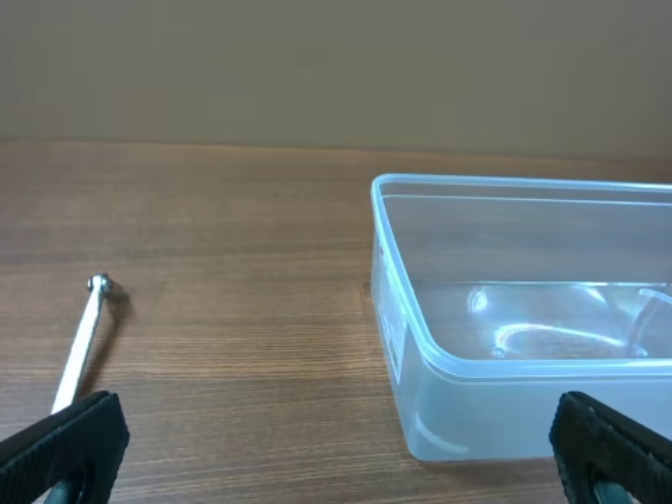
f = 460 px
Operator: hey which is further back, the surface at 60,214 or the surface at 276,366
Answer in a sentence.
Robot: The surface at 60,214, it's more distant.
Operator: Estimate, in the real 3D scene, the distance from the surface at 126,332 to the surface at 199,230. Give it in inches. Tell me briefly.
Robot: Just about 5.4 inches.
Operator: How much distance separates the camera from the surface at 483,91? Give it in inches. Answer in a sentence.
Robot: That's 23.1 inches.
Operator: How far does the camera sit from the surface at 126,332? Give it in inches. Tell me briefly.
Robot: Depth: 12.7 inches.
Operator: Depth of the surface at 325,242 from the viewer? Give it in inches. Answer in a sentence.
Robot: It's 17.0 inches away.
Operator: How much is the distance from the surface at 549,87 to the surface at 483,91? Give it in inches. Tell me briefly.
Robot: About 3.5 inches.
